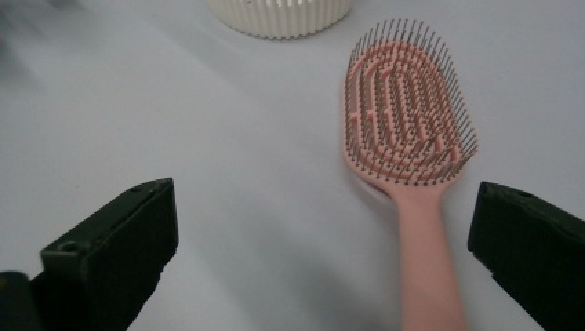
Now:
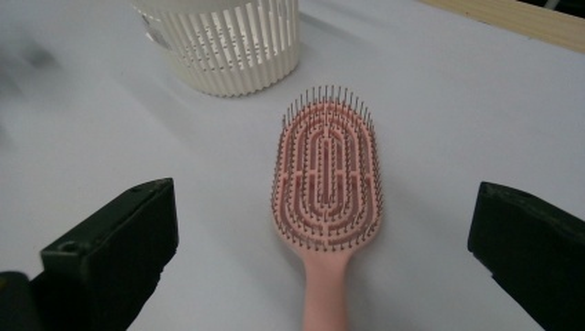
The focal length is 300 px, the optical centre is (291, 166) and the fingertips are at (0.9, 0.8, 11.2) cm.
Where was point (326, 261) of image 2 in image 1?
[417, 195]
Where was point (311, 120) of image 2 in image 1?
[379, 58]
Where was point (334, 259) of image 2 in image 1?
[427, 194]
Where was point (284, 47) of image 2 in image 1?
out of view
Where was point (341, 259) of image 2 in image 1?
[434, 194]
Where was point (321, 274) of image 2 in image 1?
[414, 208]
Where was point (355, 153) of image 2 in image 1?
[427, 94]
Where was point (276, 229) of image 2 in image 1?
[353, 167]
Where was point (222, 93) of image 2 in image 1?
[271, 34]
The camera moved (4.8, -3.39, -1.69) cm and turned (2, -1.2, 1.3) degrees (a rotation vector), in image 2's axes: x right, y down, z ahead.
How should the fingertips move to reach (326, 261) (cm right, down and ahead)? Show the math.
Match in image 1: (417, 195)
Lens distortion: small
Without the rotation = (417, 195) rotated by (-2, 1.2, -1.3) degrees = (426, 203)
Parallax in x = 426 − 326 = 100 px
Pixels from centre = 426 − 291 = 135 px
Depth = (focal length × move right − pixels from centre × move ahead) ÷ parallax = (300 × 4.8 − 135 × (-1.69)) ÷ 100 = (1440 − (-228.15)) ÷ 100 = 1668.15 ÷ 100 = 16.7 cm
Right of the camera = (x − centre x) × depth ÷ focal length = (326 − 291) × 16.7 ÷ 300 = 1.9 cm
Down from the camera = (y − centre y) × depth ÷ focal length = (261 − 166) × 16.7 ÷ 300 = 5.3 cm
Offset = (right, down, depth) − fingertips = (1.9, 5.3, 16.7) − (0.9, 0.8, 11.2) = (1.0, 4.5, 5.5) cm
Between the fingers? no
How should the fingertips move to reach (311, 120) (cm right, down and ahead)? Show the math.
Match in image 1: (379, 58)
Lens distortion: small
Without the rotation = (379, 58) rotated by (-2, 1.2, -1.3) degrees = (382, 67)
Parallax in x = 382 − 311 = 71 px
Pixels from centre = 382 − 291 = 91 px
Depth = (focal length × move right − pixels from centre × move ahead) ÷ parallax = (300 × 4.8 − 91 × (-1.69)) ÷ 71 = (1440 − (-153.79)) ÷ 71 = 1593.79 ÷ 71 = 22.4 cm
Right of the camera = (x − centre x) × depth ÷ focal length = (311 − 291) × 22.4 ÷ 300 = 1.5 cm
Down from the camera = (y − centre y) × depth ÷ focal length = (120 − 166) × 22.4 ÷ 300 = -3.4 cm
Offset = (right, down, depth) − fingertips = (1.5, -3.4, 22.4) − (0.9, 0.8, 11.2) = (0.6, -4.2, 11.2) cm
Between the fingers? no
